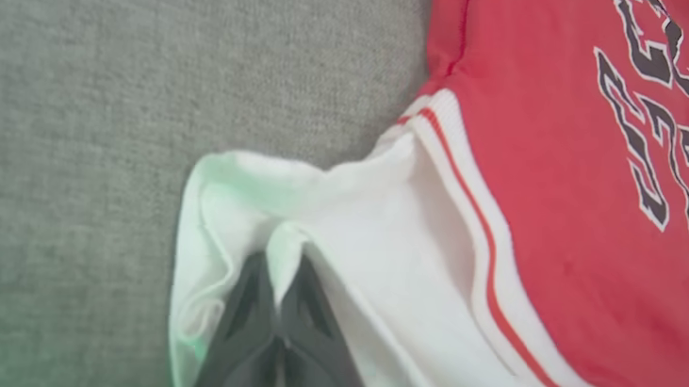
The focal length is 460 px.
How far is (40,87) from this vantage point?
0.075 meters

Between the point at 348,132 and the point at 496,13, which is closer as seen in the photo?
the point at 348,132

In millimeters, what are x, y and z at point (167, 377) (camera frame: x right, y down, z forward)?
(-30, 32, 77)

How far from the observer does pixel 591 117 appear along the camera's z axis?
6.89 inches

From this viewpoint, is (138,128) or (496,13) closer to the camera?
(138,128)

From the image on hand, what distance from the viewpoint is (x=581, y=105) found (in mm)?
171

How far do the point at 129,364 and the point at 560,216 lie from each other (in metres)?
0.125

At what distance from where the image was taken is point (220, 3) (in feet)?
0.322

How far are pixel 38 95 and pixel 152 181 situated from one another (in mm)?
25

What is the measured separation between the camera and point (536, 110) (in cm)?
15.1

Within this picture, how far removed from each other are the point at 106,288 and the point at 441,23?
11.6 cm

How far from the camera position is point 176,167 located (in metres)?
0.085

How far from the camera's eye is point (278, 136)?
9.8cm

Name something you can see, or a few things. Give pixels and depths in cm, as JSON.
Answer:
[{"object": "sleeve", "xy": [341, 239], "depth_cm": 10.1}]

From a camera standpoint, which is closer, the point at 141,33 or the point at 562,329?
the point at 141,33

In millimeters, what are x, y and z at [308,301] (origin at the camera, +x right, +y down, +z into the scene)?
(-6, 19, 82)

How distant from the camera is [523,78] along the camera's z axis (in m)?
0.150

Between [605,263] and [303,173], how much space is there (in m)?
0.111
